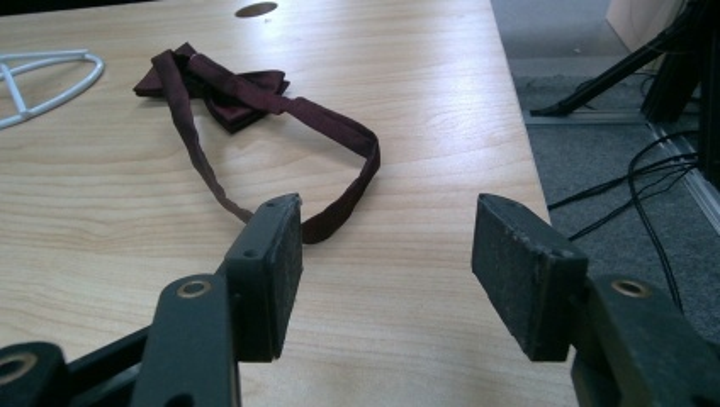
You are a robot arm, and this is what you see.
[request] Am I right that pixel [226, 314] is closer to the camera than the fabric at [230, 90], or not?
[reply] Yes
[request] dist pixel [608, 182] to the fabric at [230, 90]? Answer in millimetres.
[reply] About 1130 mm
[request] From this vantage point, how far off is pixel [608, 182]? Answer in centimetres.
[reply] About 104.2 cm
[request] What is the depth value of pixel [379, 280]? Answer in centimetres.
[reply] About 14.4 cm
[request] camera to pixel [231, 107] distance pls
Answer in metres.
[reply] About 0.239 m
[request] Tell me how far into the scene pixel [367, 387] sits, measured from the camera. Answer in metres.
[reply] About 0.117 m
